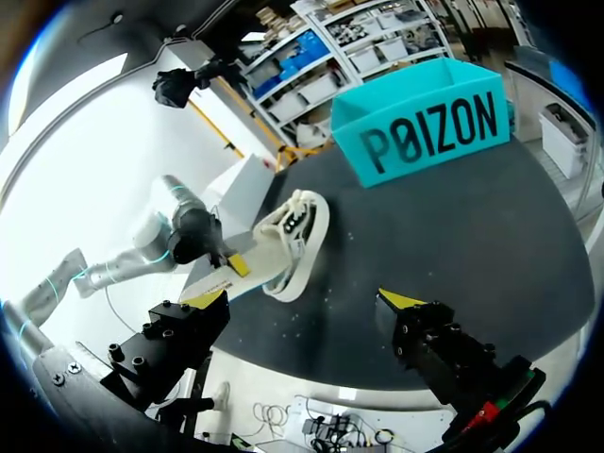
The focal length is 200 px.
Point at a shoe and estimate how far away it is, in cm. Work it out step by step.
Position in the image: (298, 224)
Edge pixels: (254, 230), (317, 254)
Span in pixels = √((317 - 254)² + (254 - 230)²) = 67 px
Real span ≈ 13.7 cm
Depth = focal length × real span / span in pixels = 200 × 13.7 / 67 = 40.9 cm
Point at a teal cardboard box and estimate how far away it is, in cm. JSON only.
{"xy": [432, 112], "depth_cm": 26.0}
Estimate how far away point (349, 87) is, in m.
1.768
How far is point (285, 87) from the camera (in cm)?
212.6
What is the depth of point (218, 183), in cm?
90.2
